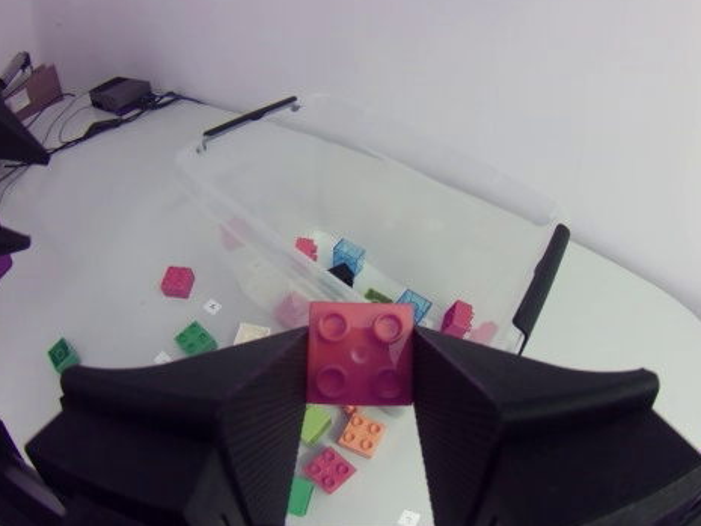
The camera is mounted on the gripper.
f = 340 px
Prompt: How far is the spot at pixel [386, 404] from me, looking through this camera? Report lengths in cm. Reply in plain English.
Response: It's 9.5 cm away.

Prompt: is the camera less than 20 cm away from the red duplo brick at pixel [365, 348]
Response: yes

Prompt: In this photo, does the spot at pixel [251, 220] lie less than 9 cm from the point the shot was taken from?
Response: no

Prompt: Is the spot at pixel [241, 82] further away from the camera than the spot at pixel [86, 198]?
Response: yes

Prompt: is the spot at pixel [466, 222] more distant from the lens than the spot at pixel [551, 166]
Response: no

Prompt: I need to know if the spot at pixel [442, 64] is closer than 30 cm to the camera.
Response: no

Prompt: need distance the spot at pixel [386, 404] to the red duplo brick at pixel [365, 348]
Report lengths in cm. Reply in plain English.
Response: Somewhere around 1.8 cm.

